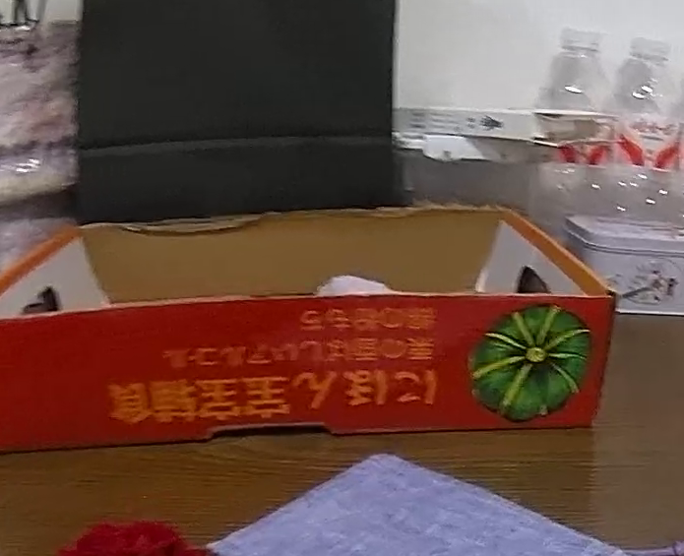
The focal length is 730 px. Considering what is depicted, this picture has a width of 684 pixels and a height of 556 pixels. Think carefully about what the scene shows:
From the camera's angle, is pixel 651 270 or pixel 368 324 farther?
pixel 651 270

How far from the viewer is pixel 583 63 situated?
1.984 feet

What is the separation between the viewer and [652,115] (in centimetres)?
60.3

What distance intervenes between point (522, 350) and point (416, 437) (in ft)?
0.214

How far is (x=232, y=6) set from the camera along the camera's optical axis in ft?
1.769

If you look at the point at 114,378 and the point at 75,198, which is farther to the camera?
the point at 75,198

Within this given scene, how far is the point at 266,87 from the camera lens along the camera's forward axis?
1.808 ft

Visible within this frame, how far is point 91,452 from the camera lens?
342 millimetres

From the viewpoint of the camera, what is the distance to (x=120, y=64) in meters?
0.554

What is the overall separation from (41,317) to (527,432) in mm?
241

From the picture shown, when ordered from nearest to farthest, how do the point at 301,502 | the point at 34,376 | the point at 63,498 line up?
the point at 301,502 < the point at 63,498 < the point at 34,376

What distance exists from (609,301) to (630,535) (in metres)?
0.117

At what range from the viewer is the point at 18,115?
1.825 feet

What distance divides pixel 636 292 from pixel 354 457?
0.310 metres

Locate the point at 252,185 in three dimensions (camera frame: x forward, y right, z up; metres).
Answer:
(0.568, -0.070, 0.074)

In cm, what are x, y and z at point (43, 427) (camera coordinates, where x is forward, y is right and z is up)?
(34.0, -15.0, -6.5)

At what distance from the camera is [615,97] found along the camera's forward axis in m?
0.622

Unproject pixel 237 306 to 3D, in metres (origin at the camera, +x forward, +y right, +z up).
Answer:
(0.324, -0.046, -0.011)

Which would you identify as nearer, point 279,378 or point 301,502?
point 301,502

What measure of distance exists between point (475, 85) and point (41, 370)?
1.519 feet

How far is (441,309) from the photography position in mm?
328

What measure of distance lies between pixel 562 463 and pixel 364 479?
3.74 inches

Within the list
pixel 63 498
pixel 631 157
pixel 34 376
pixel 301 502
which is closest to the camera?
pixel 301 502
